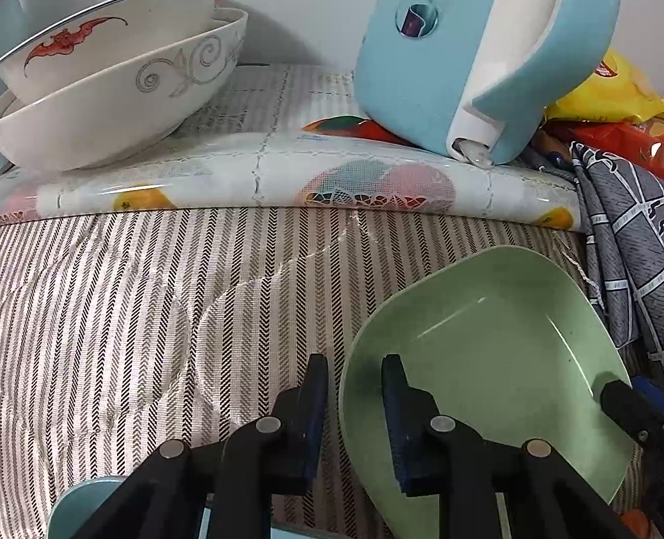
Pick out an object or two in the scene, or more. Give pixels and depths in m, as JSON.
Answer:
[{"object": "fruit-print board", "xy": [275, 177], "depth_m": 0.143}, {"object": "pale green square plate", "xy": [493, 353], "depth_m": 0.136}, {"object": "blue-and-white kettle", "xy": [484, 42], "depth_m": 0.117}]

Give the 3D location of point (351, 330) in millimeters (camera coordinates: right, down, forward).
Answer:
(8, 26, 136)

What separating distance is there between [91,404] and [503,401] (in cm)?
18.9

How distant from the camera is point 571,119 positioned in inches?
7.85

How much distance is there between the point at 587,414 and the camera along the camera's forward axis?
0.375 feet

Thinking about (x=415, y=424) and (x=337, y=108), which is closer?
(x=415, y=424)

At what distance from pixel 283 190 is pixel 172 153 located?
72mm

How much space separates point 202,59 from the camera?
0.407ft

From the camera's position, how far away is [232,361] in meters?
0.123

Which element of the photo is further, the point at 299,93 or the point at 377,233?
the point at 299,93

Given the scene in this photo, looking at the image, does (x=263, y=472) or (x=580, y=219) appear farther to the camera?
(x=580, y=219)

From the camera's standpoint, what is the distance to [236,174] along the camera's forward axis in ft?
0.465

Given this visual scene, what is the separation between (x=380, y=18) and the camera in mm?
154

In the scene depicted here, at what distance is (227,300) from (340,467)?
0.277 ft

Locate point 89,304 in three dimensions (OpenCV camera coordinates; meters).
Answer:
(-0.121, 0.015, 0.124)

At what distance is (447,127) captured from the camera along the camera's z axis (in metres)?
0.165

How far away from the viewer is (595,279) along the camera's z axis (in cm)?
15.4

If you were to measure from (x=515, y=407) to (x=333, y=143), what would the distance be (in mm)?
163
